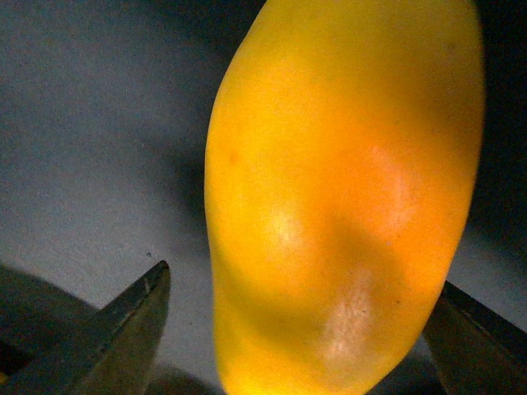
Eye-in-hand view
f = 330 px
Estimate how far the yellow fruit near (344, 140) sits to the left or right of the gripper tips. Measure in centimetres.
0.7 centimetres to the right
